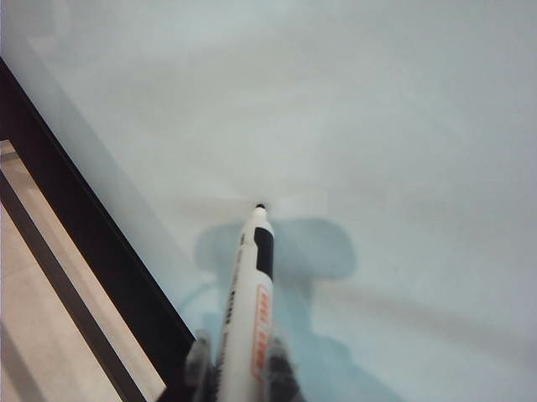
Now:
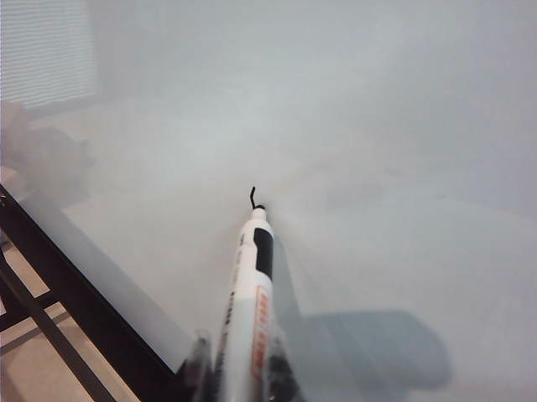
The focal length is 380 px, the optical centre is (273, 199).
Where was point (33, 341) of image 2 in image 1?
out of view
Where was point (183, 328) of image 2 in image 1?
[165, 217]
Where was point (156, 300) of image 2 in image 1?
[138, 177]
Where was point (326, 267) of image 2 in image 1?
[413, 206]
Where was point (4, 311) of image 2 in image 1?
out of view
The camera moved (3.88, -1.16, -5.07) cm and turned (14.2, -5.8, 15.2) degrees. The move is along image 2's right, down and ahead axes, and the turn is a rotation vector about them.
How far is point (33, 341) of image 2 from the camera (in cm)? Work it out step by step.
Same point in image 1: out of view, so can't triangulate
Depth by eye ≈ 113.9 cm
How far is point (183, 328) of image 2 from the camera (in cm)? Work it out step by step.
Same point in image 1: (165, 217)
Lens distortion: small
Corrected for the turn = (165, 217) rotated by (-14.2, 5.8, -15.2) degrees = (222, 336)
Disparity in x = 222 - 183 = 39 px
Pixels from centre = 222 - 273 = -51 px
Depth = (focal length * move right - pixels from centre * move ahead) / disparity = (380 * 3.88 - (-51) * (-5.07)) / 39 = (1474.4 - 258.57) / 39 = 1215.83 / 39 = 31.2 cm
